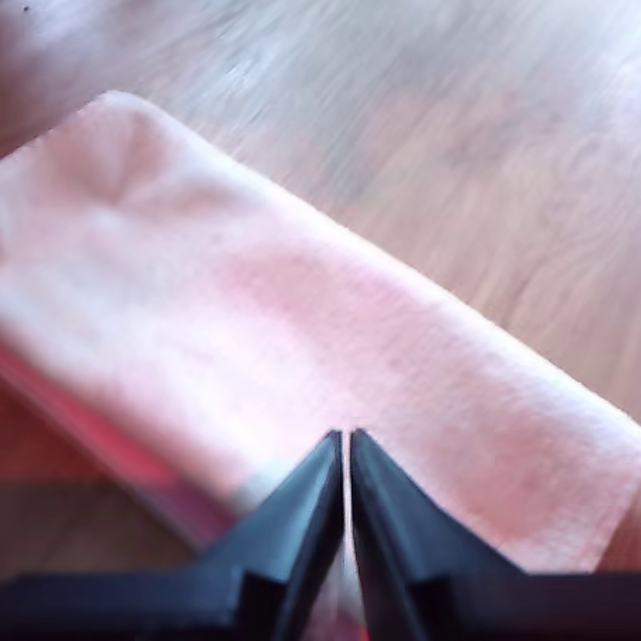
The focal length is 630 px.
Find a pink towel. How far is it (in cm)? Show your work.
Pixel: (191, 321)
Edge pixels: (167, 515), (347, 231)
Size in the image = √((347 - 167)² + (515 - 231)²) = 336 px
Actual size ≈ 12.4 cm
Distance = focal length · actual size / size in the image = 630 · 12.4 / 336 = 23.2 cm
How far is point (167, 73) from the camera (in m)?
0.306
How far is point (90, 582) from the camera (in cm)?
5.8
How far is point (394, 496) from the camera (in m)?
0.099
